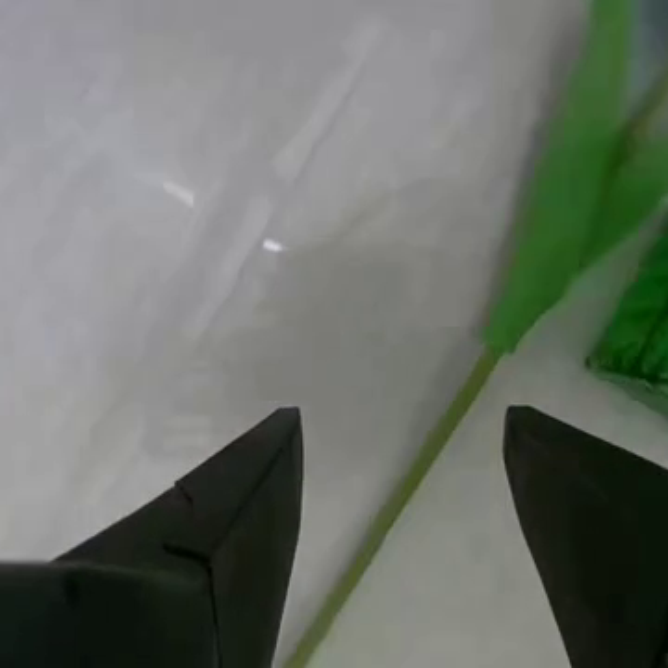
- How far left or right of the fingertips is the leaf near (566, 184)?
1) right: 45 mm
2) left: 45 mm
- 1
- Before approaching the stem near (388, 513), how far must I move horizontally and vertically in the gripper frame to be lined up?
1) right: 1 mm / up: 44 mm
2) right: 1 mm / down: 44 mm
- 2
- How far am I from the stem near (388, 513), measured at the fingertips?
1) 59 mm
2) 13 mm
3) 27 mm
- 1
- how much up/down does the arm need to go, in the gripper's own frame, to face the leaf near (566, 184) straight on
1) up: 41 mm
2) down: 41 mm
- 1
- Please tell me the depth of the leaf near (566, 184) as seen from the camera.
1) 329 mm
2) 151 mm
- 2
